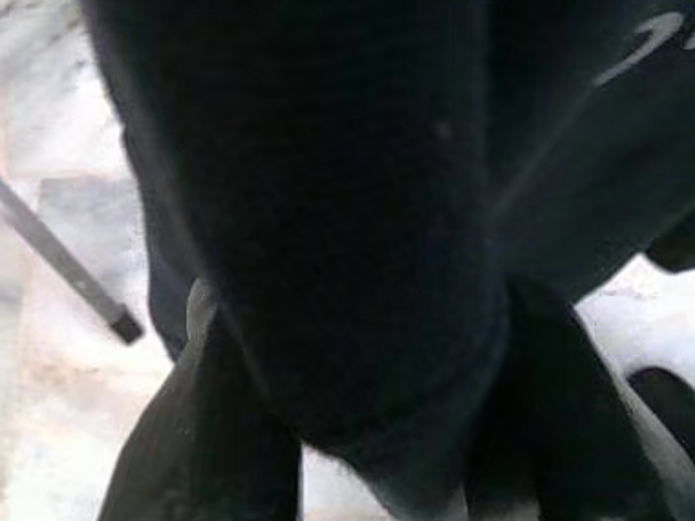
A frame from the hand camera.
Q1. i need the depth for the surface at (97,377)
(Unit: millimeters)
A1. around 749 millimeters

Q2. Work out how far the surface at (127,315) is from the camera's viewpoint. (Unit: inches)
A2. around 29.4 inches

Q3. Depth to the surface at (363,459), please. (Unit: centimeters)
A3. around 6.8 centimeters

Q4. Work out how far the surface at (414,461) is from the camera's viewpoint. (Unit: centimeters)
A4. around 6.9 centimeters

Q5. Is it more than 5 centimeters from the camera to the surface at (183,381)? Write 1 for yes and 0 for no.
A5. 1

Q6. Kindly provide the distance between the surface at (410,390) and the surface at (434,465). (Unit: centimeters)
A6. around 1.2 centimeters

